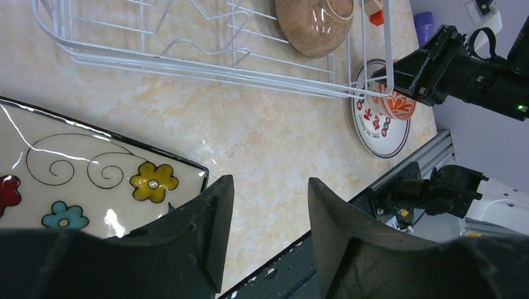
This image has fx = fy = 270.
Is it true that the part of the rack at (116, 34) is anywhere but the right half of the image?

Yes.

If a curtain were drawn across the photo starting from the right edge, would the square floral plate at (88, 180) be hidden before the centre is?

No.

